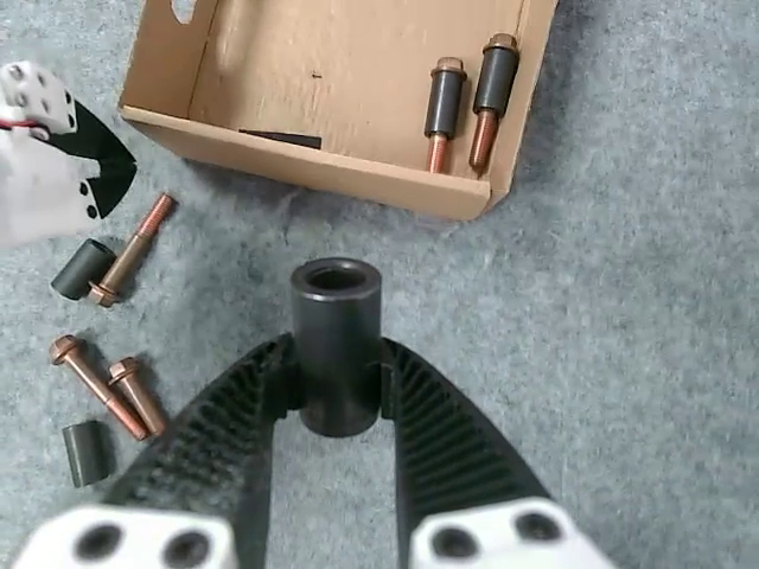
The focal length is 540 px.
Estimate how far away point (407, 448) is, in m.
0.099
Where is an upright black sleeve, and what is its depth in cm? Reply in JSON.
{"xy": [336, 313], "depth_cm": 11.8}
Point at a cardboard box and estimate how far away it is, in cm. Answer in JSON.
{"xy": [236, 71], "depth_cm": 33.4}
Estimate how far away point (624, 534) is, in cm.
29.4
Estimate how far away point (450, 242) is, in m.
0.312
